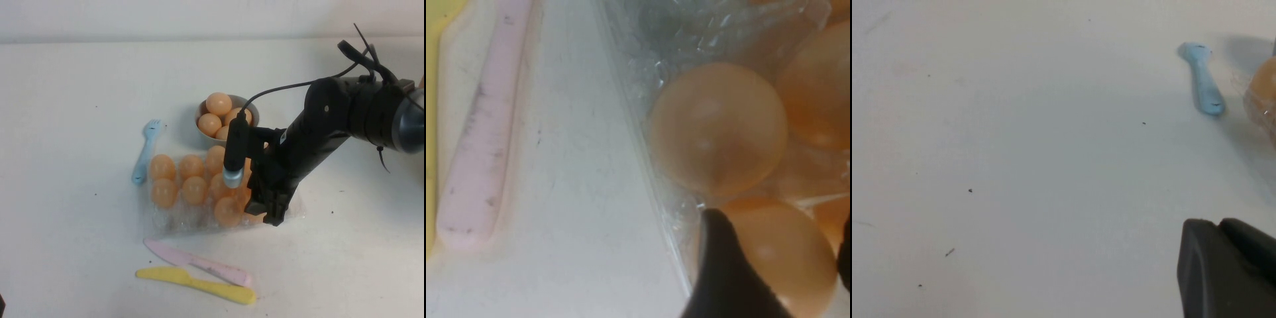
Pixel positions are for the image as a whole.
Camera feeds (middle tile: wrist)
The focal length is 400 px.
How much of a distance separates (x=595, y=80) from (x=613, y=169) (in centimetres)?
3.8

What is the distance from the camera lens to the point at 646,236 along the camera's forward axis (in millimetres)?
165

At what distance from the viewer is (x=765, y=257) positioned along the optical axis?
0.116 metres

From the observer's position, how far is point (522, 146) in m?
0.162

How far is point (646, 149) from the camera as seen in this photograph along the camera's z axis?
166 millimetres

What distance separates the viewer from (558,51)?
0.164 metres

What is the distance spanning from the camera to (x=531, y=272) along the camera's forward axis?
6.38 inches

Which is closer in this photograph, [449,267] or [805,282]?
[805,282]

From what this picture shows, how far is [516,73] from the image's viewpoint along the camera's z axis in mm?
160

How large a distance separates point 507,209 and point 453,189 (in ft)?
0.070

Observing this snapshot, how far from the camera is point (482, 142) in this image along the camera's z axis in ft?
0.501

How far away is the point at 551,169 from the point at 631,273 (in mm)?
54

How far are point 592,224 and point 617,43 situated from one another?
0.075 meters

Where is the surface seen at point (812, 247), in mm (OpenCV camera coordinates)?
(51, 24, 115)

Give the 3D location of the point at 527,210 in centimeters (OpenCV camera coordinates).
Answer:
(-4.3, 1.9, 16.2)

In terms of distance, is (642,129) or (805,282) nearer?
(805,282)
